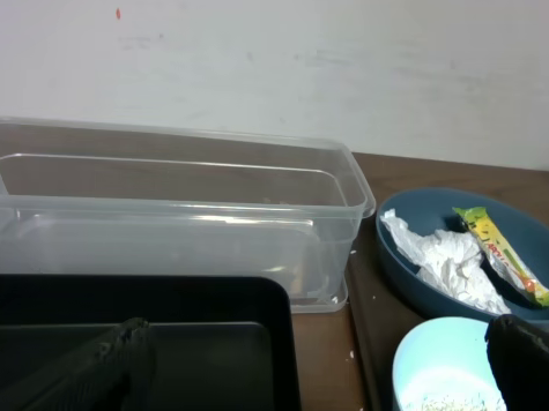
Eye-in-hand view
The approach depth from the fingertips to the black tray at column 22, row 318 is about 0.129 meters.
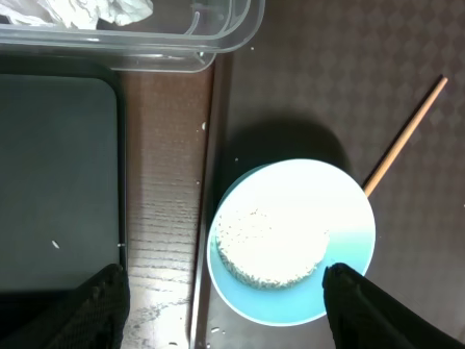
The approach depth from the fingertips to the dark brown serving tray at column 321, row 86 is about 0.189 meters.
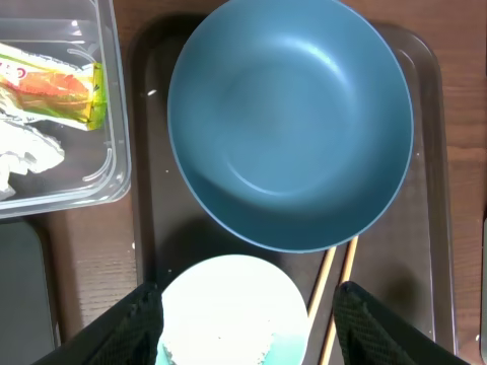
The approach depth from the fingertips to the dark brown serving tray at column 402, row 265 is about 0.189 meters.
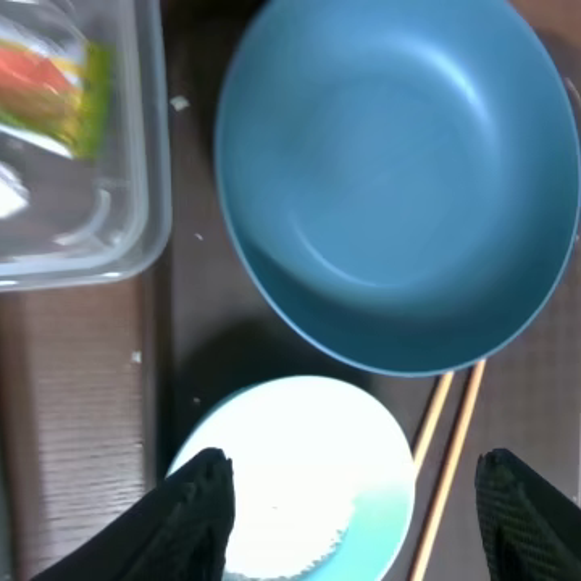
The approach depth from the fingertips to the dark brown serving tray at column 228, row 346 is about 0.156 meters.
